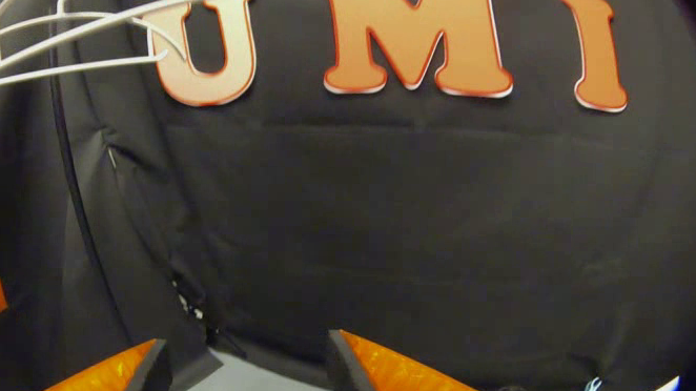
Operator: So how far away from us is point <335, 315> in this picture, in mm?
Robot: 921 mm
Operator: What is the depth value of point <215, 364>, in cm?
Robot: 113.0 cm
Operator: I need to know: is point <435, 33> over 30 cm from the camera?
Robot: yes
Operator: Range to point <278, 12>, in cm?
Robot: 56.3 cm
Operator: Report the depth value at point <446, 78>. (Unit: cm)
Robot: 58.1 cm
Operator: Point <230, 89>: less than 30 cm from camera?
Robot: no
